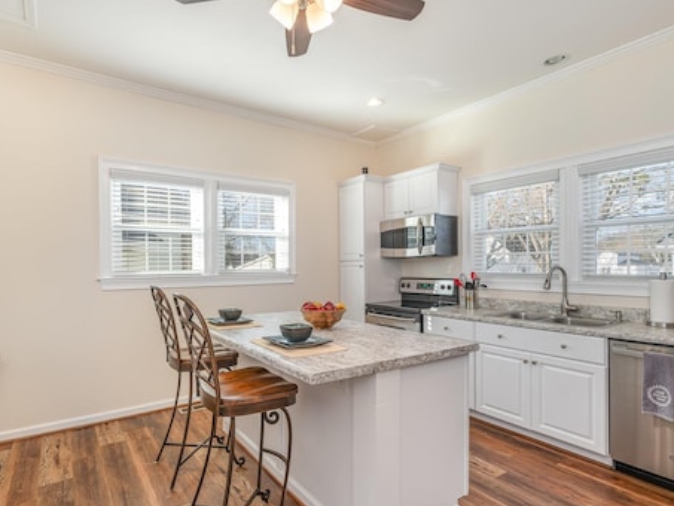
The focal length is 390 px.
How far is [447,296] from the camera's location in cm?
417

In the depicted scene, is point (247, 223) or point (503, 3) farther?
point (247, 223)

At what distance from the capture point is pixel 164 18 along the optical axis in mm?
2478

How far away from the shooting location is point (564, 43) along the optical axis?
3.00 metres

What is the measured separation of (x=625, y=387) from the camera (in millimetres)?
2475

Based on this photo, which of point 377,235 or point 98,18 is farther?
point 377,235

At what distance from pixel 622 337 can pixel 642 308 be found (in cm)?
67

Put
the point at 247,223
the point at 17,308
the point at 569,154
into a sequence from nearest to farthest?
the point at 17,308 < the point at 569,154 < the point at 247,223

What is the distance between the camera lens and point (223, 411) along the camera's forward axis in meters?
1.58

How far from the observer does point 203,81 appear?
3.36 m

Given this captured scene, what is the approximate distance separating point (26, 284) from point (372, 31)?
3123 millimetres

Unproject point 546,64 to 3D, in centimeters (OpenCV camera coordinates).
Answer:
(163, -147, 330)

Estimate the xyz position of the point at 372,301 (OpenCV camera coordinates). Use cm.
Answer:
(38, 55, 444)

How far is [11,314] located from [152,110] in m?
2.03

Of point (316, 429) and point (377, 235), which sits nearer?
point (316, 429)

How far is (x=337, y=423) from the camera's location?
1.81 m

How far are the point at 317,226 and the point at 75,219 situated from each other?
7.94 feet

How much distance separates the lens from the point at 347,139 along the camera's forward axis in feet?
16.1

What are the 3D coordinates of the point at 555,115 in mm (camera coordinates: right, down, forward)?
(1793, -1134, 3467)

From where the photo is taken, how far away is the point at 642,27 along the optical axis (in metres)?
2.85

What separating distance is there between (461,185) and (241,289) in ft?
8.17

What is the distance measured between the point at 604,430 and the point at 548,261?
1435mm

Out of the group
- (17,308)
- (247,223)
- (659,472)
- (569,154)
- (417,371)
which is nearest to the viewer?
(417,371)
